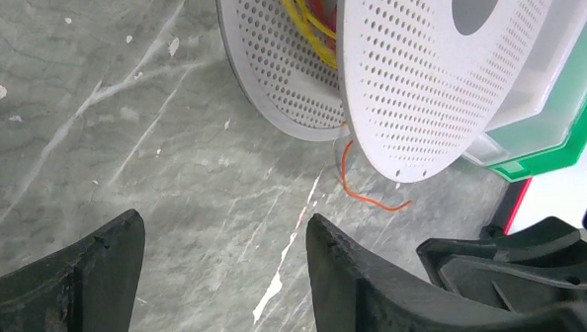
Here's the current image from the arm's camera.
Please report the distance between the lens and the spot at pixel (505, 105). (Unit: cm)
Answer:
30.0 cm.
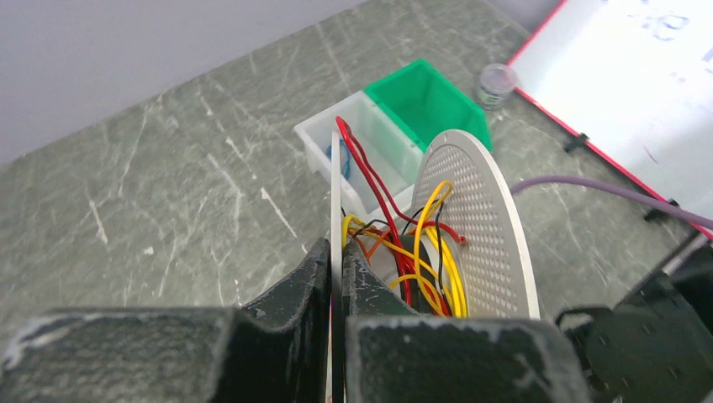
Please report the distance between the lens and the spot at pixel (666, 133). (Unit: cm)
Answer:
52.1 cm.
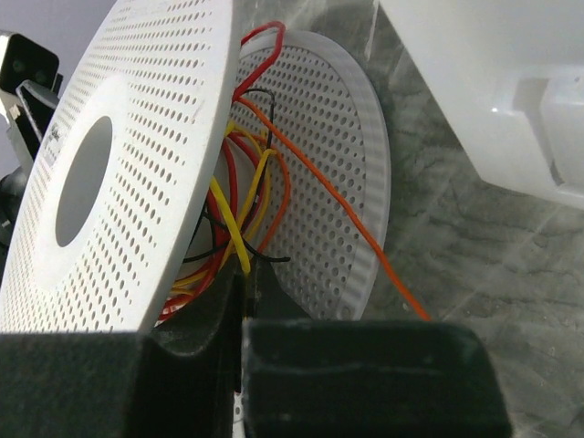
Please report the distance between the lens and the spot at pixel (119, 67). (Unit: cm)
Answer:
15.6 cm.
